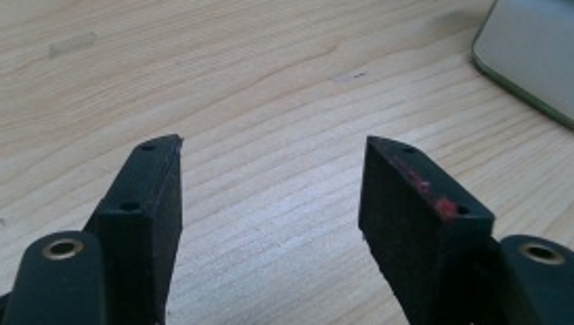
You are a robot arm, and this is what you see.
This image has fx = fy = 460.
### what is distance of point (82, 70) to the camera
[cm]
~18.4 cm

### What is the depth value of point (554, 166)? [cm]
~18.9 cm

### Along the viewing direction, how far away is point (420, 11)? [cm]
~24.8 cm

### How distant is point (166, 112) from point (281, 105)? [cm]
~4.7 cm

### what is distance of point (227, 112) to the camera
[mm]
~182 mm

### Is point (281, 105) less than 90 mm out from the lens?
no

